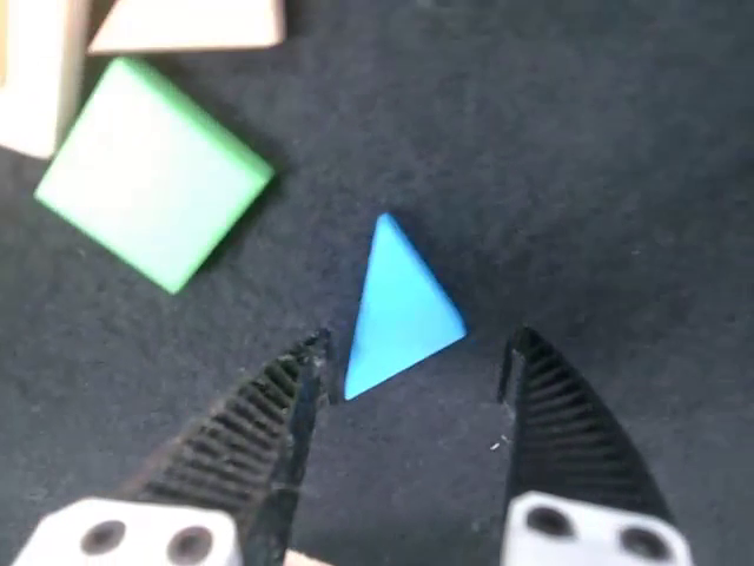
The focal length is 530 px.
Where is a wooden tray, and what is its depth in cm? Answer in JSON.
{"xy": [37, 81], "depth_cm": 11.1}
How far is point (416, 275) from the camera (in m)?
0.13
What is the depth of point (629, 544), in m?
0.07
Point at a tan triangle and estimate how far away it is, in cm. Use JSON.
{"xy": [187, 24], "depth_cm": 10.3}
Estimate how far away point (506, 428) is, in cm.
16.1
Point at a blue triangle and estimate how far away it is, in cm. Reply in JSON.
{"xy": [402, 309], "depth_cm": 13.8}
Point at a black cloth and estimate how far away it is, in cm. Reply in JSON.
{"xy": [614, 143], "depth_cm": 12.3}
